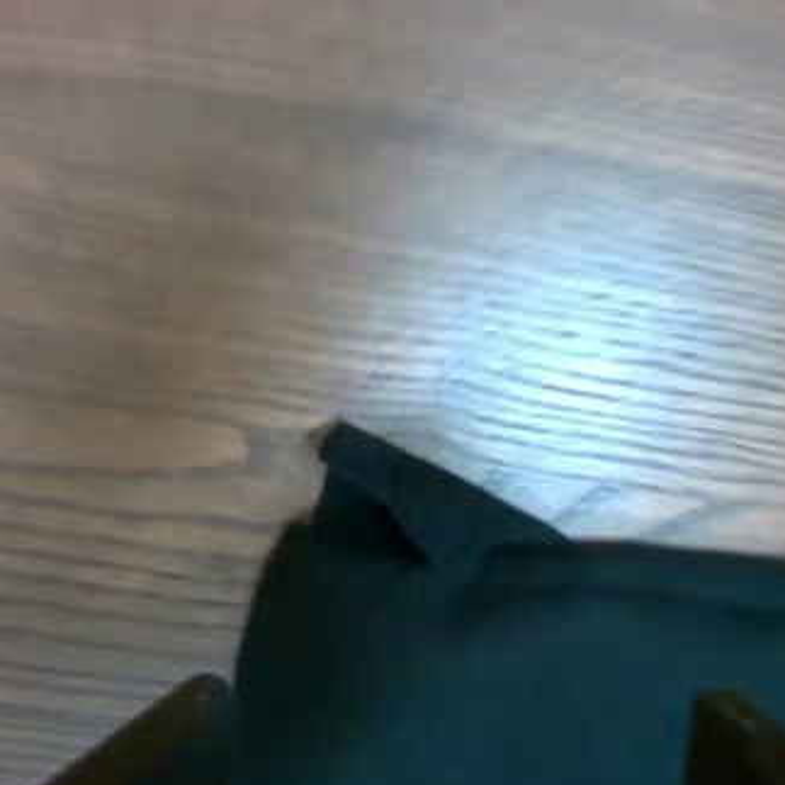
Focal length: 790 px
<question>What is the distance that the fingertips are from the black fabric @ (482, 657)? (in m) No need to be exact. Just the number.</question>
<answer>0.13</answer>
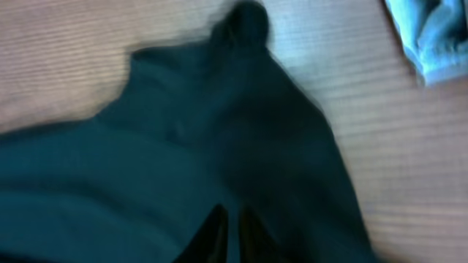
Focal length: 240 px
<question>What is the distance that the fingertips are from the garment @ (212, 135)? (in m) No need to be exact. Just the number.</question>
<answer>0.10</answer>
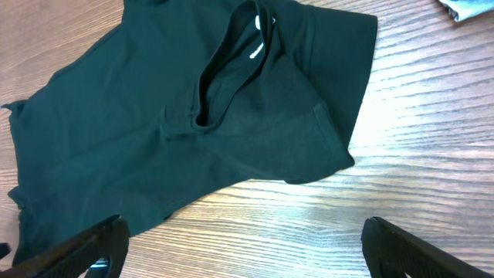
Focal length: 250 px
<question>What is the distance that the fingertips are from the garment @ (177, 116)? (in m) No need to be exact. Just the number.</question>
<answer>0.19</answer>
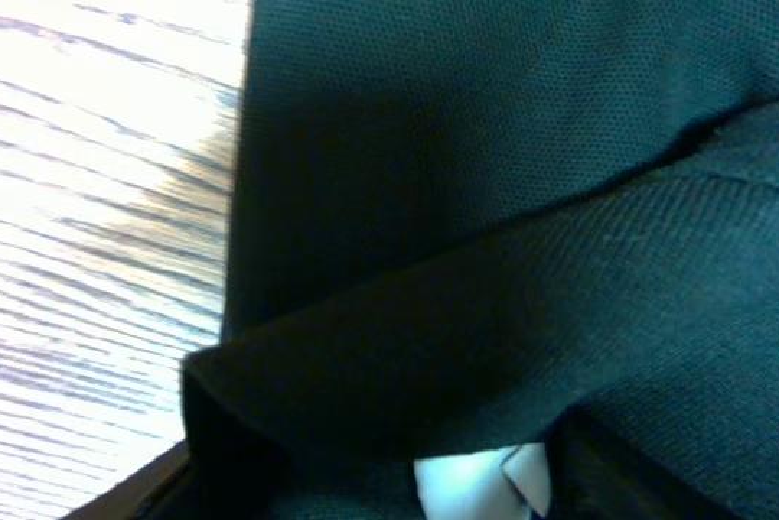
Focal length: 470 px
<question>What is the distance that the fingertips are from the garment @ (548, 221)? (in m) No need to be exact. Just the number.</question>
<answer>0.05</answer>
